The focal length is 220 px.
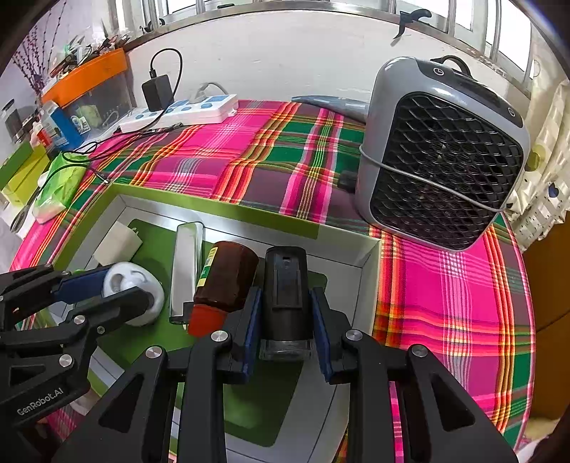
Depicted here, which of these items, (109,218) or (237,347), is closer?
(237,347)

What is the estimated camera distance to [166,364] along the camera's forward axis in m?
0.061

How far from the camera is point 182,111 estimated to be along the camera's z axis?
0.286m

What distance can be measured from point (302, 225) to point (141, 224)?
0.496 ft

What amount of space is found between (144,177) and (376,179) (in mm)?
248

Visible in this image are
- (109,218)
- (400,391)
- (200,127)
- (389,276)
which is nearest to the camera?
(400,391)

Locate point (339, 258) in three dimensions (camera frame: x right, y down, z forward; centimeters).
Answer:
(3.7, 1.3, 14.3)

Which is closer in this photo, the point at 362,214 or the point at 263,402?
the point at 263,402

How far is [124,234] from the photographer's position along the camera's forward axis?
144mm

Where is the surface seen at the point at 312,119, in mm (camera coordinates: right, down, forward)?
(43, -179, 291)

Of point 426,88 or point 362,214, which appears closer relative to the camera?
point 426,88

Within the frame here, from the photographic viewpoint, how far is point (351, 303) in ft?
0.428

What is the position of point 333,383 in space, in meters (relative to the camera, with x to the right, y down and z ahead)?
(0.018, 0.052, 0.065)

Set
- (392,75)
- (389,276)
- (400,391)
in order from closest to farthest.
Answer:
(400,391) → (392,75) → (389,276)

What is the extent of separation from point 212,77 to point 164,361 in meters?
0.568

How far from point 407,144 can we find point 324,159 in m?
0.133

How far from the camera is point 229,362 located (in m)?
0.068

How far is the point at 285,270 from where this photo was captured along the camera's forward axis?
118 millimetres

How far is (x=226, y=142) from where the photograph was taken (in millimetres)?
255

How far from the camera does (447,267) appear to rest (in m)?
0.145

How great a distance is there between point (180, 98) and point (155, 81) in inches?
8.78

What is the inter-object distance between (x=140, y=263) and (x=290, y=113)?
11.73 inches

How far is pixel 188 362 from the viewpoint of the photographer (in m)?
0.062
